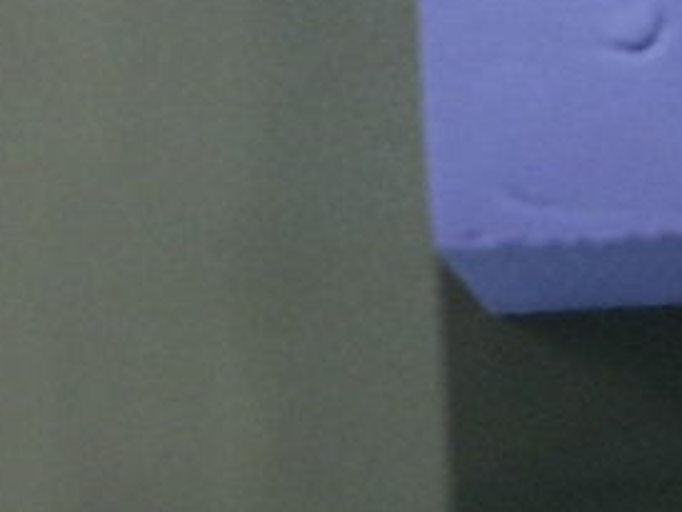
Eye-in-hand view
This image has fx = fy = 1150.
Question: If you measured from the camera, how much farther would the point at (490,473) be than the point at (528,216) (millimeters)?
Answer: 55

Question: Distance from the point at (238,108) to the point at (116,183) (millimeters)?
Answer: 22

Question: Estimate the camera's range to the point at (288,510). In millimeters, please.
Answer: 170

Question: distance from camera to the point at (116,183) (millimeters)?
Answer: 184

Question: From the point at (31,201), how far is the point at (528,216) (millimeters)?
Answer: 101

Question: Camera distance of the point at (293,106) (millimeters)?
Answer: 180

